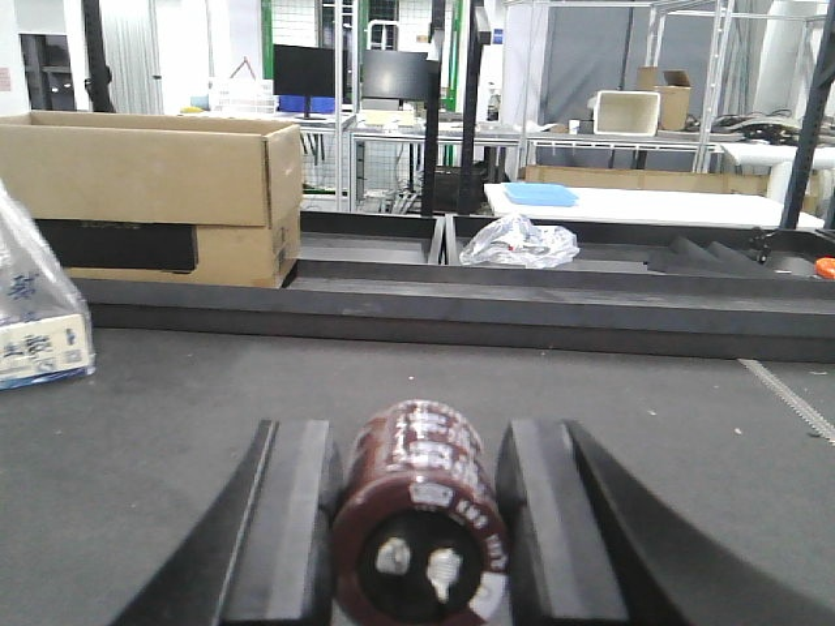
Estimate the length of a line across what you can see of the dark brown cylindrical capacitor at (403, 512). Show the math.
Physical span ≈ 2.5 cm
Endpoints: (337, 512), (499, 512)
Span in pixels = 499 - 337 = 162 px
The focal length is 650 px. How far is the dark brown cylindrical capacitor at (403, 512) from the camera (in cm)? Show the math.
Distance = focal length × physical span / span in pixels = 650 × 2.5 / 162 = 10.0 cm
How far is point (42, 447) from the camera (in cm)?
67.7
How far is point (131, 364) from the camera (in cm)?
86.5
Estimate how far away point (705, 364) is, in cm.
91.1
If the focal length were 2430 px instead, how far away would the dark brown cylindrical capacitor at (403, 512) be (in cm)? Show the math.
Distance = focal length × physical span / span in pixels = 2430 × 2.5 / 162 = 37.5 cm
